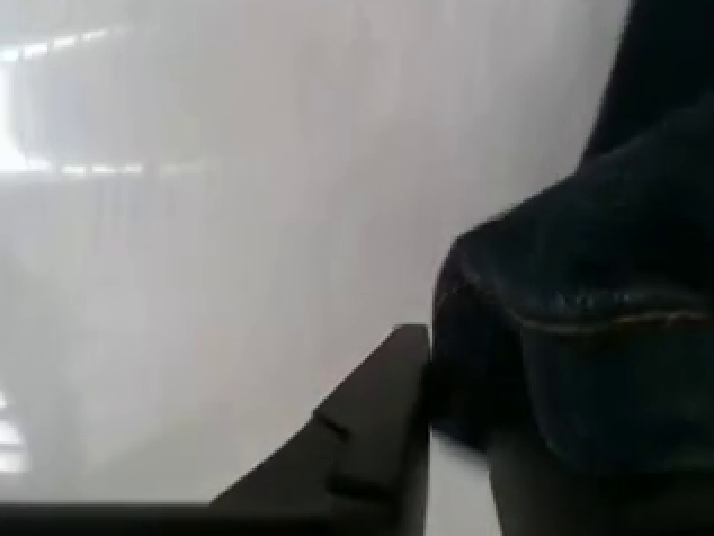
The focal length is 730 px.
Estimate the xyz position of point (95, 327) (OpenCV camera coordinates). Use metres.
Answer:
(-0.095, 0.021, 0.270)

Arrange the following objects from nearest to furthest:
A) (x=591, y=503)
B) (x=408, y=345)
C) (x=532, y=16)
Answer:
(x=591, y=503) < (x=408, y=345) < (x=532, y=16)

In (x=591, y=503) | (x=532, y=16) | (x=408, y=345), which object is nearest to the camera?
(x=591, y=503)

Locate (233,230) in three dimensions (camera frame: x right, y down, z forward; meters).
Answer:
(-0.041, -0.013, 0.246)

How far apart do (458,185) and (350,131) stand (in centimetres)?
3.8

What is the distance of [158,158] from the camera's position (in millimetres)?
253

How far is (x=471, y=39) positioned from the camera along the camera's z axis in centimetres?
21.2

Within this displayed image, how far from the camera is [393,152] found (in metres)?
0.224

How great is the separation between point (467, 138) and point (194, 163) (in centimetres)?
9.4

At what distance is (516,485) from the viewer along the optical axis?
86 mm

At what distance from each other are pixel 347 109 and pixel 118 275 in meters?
0.104

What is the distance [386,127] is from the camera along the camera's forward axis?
0.224m

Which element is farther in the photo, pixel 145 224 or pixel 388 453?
pixel 145 224

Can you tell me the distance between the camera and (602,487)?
2.47 inches

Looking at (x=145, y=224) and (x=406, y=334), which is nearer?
(x=406, y=334)

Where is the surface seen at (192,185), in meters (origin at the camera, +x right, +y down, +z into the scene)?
(-0.056, -0.028, 0.249)

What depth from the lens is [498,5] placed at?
208mm

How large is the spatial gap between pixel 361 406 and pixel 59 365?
0.230m

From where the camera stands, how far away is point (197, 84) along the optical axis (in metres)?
0.245

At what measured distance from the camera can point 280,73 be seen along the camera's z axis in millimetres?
234

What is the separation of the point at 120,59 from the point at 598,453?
9.19 inches

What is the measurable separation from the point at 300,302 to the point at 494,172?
0.076 meters

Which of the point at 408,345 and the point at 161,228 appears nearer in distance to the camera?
the point at 408,345
